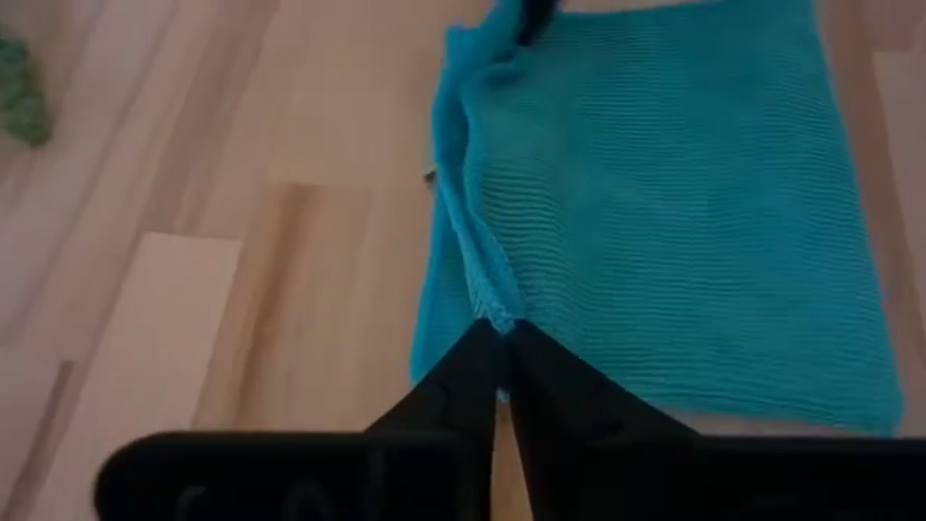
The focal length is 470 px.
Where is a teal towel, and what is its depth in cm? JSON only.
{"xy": [651, 225], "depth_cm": 15.0}
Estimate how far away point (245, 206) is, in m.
0.177
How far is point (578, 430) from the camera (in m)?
0.061
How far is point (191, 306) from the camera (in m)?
0.165
